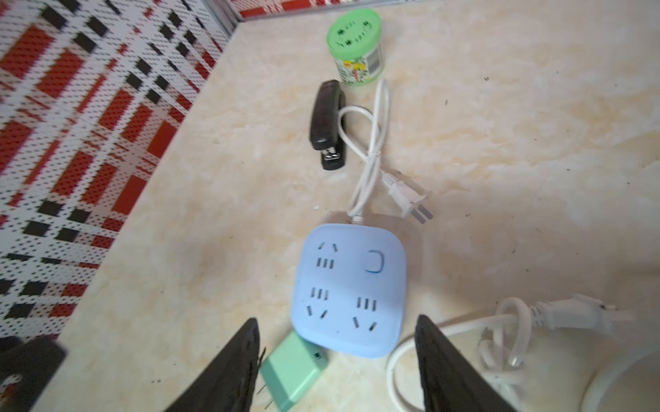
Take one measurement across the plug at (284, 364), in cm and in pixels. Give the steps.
Physical size ≈ 4.3 cm
Edges: (271, 352), (310, 387)
Apparent size = √((310 − 271)² + (387 − 352)²) = 52 px
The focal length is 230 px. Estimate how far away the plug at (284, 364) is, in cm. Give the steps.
Depth = focal length × physical size / apparent size = 230 × 4.3 / 52 = 19.0 cm
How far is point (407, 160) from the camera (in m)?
0.255
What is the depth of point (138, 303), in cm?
30.7
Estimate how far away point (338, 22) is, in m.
0.294
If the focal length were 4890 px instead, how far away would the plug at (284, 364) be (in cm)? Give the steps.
Depth = focal length × physical size / apparent size = 4890 × 4.3 / 52 = 404.4 cm
